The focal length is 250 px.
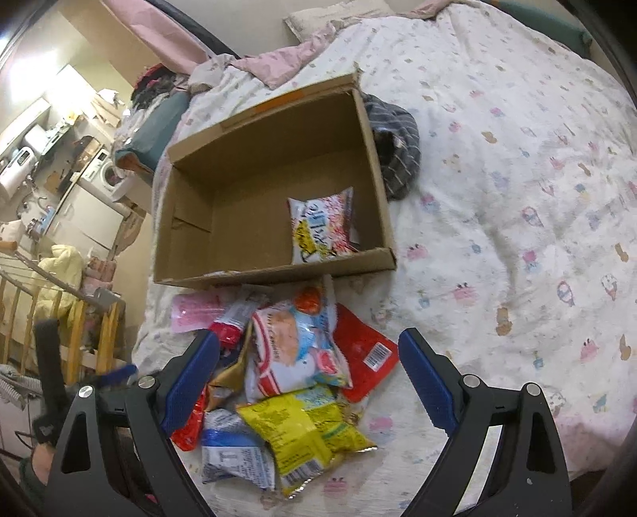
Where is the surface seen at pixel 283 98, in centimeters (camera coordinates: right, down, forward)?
(-4.6, -30.4, 37.3)

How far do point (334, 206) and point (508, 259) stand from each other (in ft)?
0.63

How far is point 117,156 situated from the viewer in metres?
0.43

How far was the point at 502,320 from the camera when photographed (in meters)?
0.17

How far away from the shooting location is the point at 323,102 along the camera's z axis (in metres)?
0.22

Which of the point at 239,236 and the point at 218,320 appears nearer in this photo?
the point at 218,320

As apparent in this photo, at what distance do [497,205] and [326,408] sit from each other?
27.2 cm

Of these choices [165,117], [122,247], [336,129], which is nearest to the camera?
[336,129]

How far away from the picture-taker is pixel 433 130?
290 millimetres

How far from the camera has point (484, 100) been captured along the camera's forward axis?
0.26 meters

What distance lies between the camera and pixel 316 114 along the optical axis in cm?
24.3

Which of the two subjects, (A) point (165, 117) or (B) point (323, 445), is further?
(A) point (165, 117)

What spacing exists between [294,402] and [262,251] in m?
0.20

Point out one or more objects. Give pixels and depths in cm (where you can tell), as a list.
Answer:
- patterned quilt (518, 199)
- yellow bag (303, 434): 15.2 cm
- red packet (364, 358): 20.8 cm
- dark striped cloth (396, 151): 24.6 cm
- open cardboard box (223, 171): 34.2 cm
- wooden rack (92, 330)

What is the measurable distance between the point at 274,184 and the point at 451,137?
10.65 inches

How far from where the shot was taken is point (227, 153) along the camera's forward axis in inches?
11.84

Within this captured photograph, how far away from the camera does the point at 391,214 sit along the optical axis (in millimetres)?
282

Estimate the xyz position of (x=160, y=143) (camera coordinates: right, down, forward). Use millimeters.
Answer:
(-410, -336, 527)
